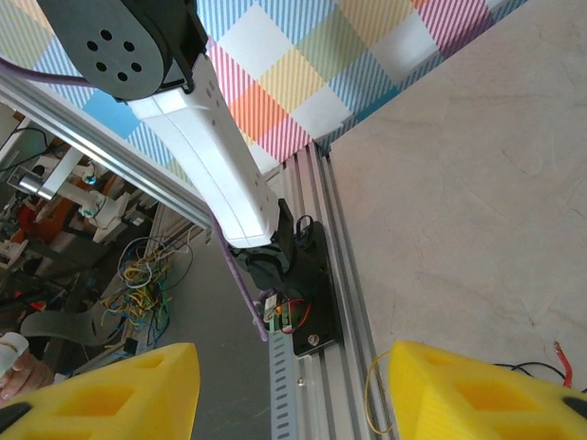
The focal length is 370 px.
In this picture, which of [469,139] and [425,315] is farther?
[469,139]

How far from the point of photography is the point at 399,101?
2.001 feet

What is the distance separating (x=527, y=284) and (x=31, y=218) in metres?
3.86

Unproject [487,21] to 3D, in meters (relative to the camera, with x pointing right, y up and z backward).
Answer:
(0.310, 0.317, -0.597)

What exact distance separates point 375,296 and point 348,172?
0.23m

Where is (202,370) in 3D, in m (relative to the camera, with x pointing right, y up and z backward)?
(-0.144, -0.239, -0.588)

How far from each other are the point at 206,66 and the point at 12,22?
0.47 m

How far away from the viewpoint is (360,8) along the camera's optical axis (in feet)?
1.87

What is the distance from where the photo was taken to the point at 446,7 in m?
0.58

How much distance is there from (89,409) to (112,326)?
56.23 inches

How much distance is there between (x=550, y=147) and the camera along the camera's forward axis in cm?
39.1

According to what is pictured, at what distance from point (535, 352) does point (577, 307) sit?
0.162 feet

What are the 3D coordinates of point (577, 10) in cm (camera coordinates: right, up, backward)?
(34.7, 25.6, -46.2)

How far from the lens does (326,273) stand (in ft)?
1.65

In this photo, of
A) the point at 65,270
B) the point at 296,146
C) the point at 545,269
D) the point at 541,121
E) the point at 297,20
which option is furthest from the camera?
the point at 65,270

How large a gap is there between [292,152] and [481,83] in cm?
35.6

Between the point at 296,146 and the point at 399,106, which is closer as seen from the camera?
the point at 399,106

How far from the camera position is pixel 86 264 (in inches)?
133.91

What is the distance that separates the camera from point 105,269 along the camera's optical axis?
3.38m

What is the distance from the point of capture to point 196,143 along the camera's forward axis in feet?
0.99

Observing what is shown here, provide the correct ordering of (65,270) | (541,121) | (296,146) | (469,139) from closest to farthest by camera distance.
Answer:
(541,121) < (469,139) < (296,146) < (65,270)

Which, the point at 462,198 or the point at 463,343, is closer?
the point at 463,343

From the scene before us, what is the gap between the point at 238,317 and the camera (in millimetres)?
595
